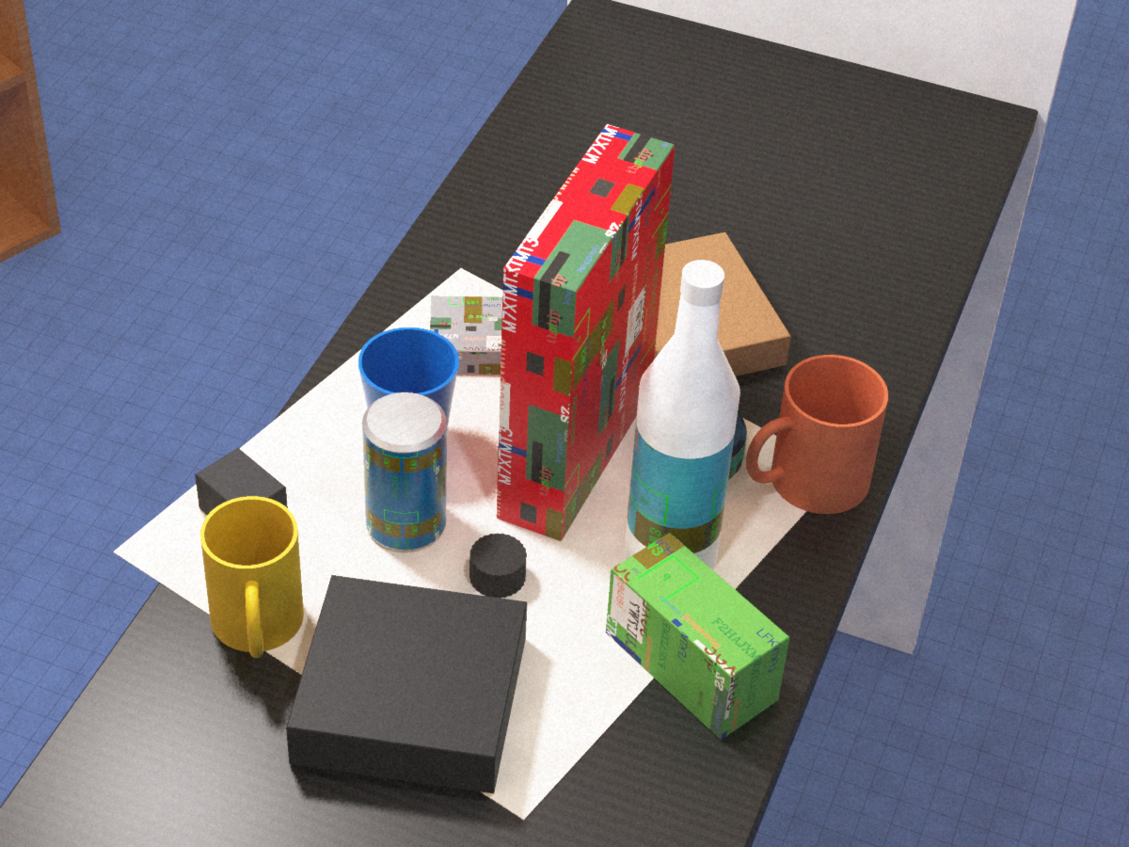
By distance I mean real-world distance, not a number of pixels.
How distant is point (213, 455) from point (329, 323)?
0.319 m

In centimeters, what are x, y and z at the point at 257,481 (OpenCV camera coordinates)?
(-24.7, 4.7, 170.8)

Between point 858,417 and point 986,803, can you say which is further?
point 986,803

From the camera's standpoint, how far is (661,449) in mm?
1596

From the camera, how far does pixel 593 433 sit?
1.715 metres

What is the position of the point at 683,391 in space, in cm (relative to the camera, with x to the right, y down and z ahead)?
(8.8, -2.4, 156.1)

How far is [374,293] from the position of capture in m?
1.938

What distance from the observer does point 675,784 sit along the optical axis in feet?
5.145

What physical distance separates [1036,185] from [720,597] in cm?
210.3

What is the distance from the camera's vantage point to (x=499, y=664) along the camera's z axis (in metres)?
1.581

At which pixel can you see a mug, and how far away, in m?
(819, 449), 1.714 m

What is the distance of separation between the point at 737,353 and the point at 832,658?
102.6 centimetres

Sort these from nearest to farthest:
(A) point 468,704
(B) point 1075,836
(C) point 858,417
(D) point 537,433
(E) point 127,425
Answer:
1. (A) point 468,704
2. (D) point 537,433
3. (C) point 858,417
4. (B) point 1075,836
5. (E) point 127,425

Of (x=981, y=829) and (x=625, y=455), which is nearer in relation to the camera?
(x=625, y=455)

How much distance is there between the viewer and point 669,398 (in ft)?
5.140

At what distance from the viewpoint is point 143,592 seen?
2823 millimetres

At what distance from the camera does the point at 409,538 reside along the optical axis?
67.03 inches

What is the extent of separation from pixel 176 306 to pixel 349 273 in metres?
0.271
